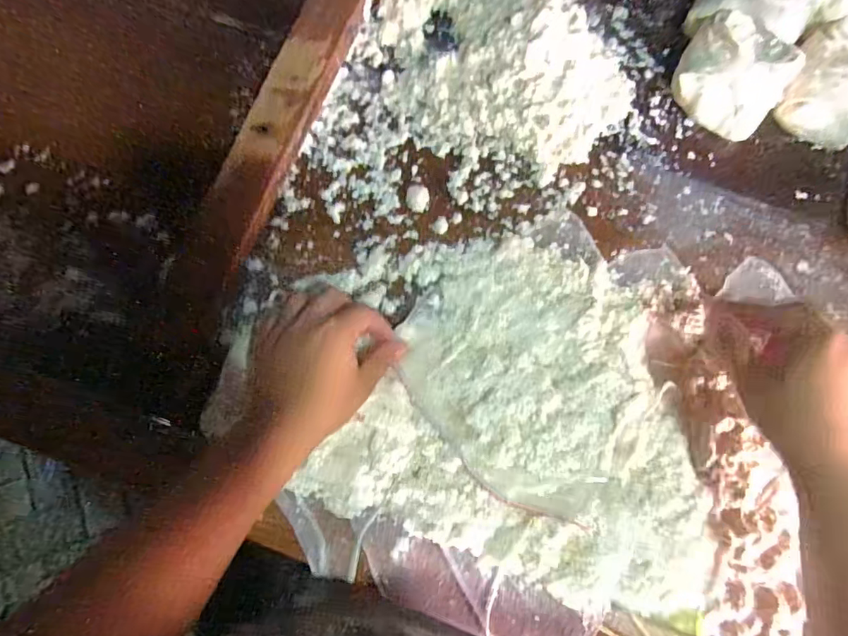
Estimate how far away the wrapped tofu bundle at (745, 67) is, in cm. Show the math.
Edge pixels: (763, 27), (699, 126)
Real size ≈ 9.7 cm
Apparent size = √((763 − 699)² + (126 − 27)²) = 118 px
Focal length ≈ 510 px
Distance = focal length × real size / apparent size = 510 × 9.7 / 118 = 41.9 cm
